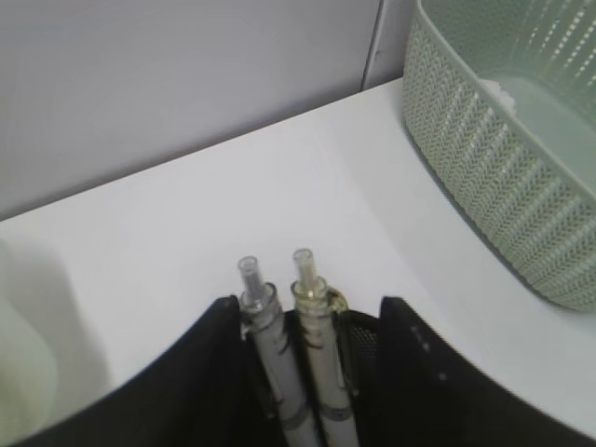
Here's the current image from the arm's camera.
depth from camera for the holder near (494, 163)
9.1 inches.
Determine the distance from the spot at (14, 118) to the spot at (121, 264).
3.5 inches.
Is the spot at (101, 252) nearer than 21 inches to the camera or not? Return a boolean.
True
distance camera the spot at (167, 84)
10.2 inches.
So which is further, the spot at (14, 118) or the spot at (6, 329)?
The spot at (14, 118).
